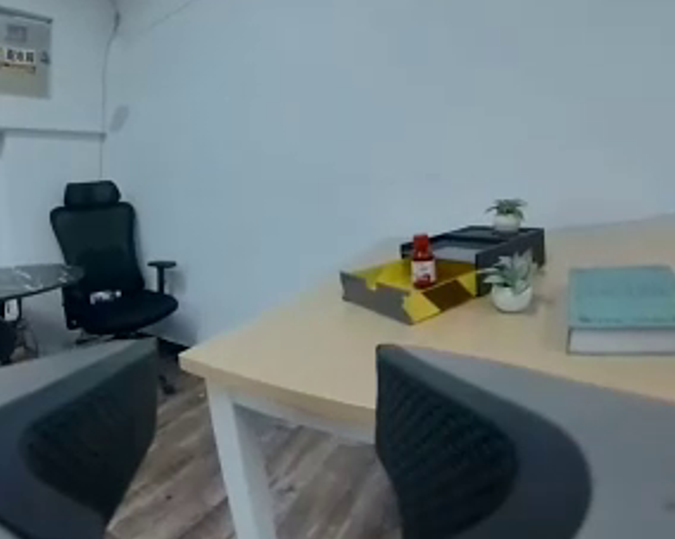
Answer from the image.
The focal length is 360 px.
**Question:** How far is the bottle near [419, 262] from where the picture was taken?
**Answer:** approximately 0.72 meters

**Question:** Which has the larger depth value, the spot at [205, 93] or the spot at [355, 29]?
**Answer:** the spot at [205, 93]

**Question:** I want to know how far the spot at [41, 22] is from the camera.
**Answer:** approximately 1.40 meters

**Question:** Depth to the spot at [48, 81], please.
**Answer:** approximately 1.55 meters

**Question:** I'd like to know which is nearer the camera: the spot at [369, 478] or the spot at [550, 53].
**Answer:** the spot at [550, 53]

